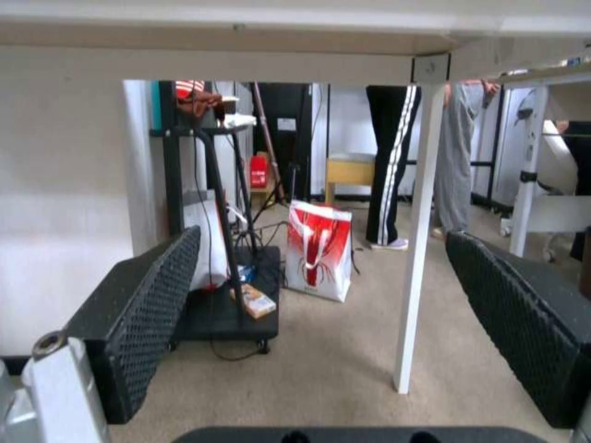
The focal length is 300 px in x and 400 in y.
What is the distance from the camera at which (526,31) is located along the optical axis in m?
0.262

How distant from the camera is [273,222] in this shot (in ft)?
7.298

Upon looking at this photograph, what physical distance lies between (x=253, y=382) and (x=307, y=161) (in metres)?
2.077

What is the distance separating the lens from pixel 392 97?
5.473ft

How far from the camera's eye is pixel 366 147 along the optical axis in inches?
113.85

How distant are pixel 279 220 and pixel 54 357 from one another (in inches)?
86.51

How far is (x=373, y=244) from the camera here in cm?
192.8

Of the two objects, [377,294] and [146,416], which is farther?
[377,294]

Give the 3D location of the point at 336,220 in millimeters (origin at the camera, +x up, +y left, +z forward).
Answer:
(9, -170, 1293)

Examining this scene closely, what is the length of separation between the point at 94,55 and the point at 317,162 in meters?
2.359

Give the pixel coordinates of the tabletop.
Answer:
(277, 37)

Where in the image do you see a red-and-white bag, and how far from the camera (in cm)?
(319, 249), 131.2 cm

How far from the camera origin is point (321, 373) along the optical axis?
3.186 ft

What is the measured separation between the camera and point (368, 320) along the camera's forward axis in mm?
1224

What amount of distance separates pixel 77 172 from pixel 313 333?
85.5cm

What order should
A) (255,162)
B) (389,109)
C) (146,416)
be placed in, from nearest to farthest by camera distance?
(146,416)
(389,109)
(255,162)

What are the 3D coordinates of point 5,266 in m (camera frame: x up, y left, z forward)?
(-0.095, 0.856, 0.870)

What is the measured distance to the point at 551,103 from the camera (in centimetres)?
113.1

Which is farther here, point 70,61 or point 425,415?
point 425,415
